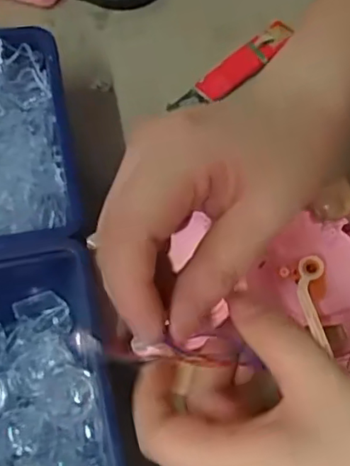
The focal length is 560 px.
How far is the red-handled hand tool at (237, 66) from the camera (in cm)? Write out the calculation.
Opposite edges: (168, 111), (285, 24)
Real size parallel to the image plane ≈ 10.2 cm
Apparent size = sqrt((285 - 168)^2 + (111 - 24)^2) = 146 px
Distance from the camera = focal length * real size / apparent size = 560 * 10.2 / 146 = 39.1 cm
